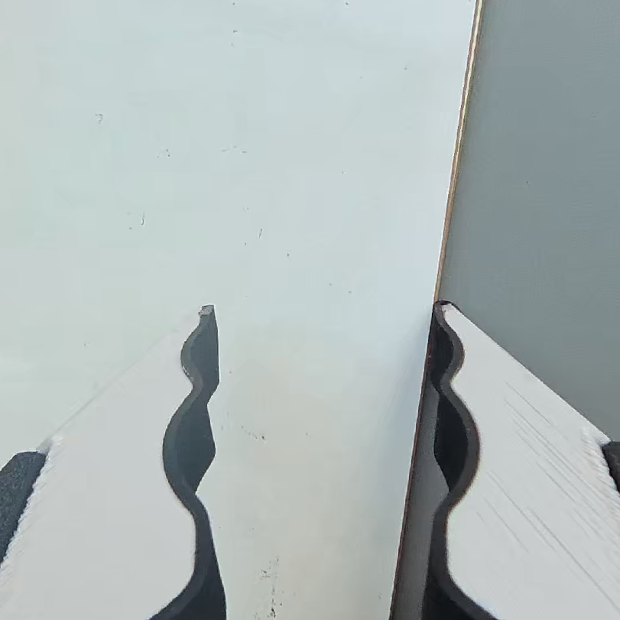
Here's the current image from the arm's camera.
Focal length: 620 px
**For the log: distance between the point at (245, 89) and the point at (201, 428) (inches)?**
Around 4.4 in.

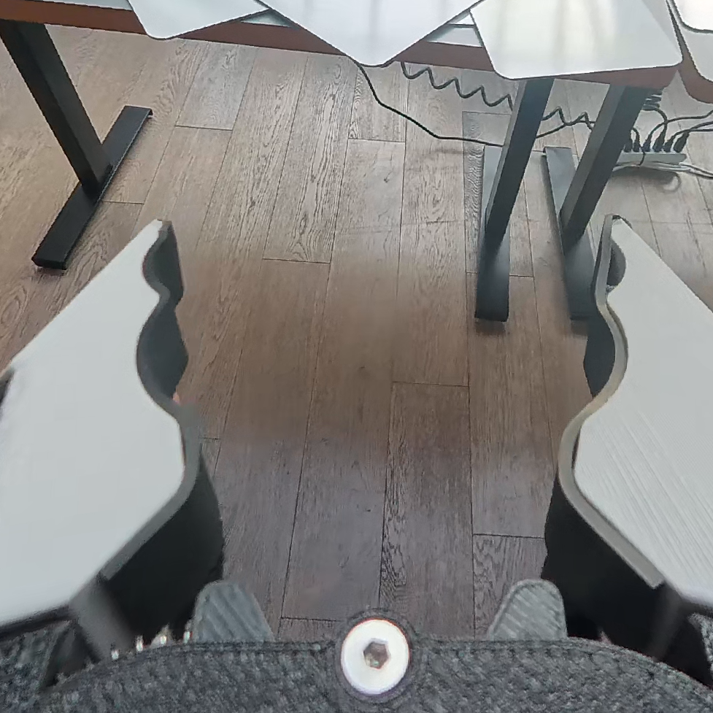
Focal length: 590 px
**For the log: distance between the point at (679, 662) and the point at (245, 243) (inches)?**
Around 57.3 in.

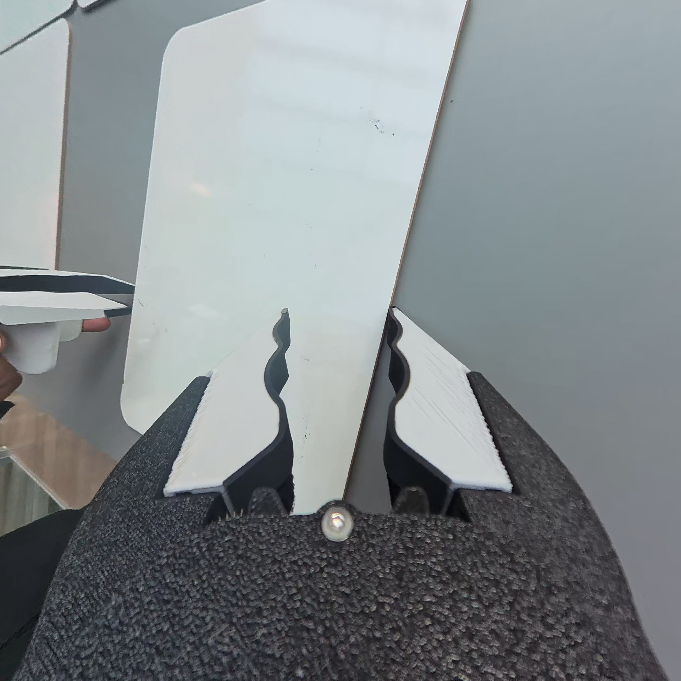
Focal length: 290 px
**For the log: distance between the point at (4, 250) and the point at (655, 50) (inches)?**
Around 25.4 in.

